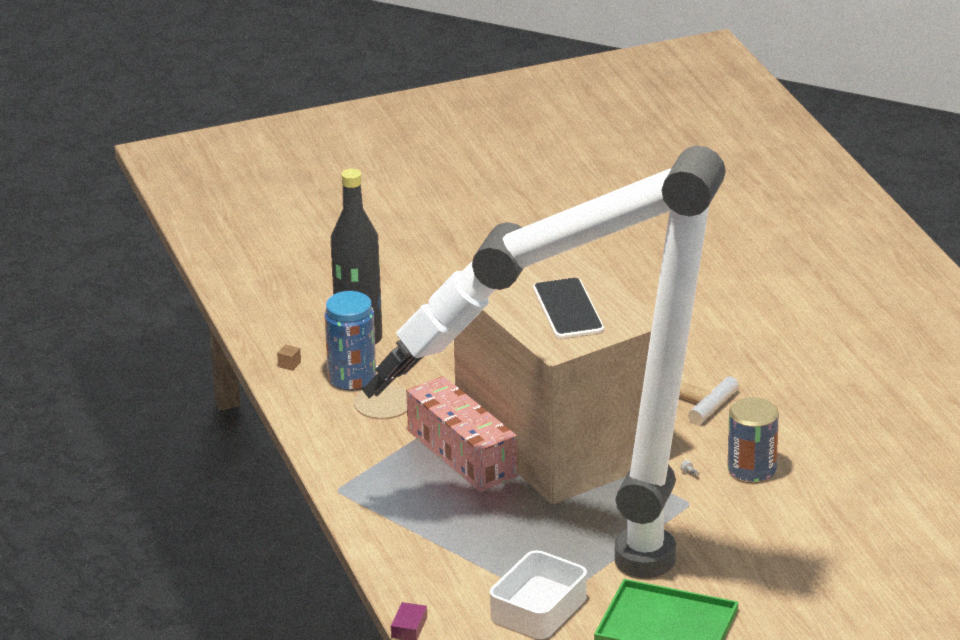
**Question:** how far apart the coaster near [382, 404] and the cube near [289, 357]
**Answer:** About 0.6 feet.

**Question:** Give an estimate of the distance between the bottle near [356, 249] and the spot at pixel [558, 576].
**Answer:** Around 2.4 feet, point to point.

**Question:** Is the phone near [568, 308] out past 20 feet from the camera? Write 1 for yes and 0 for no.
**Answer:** 0

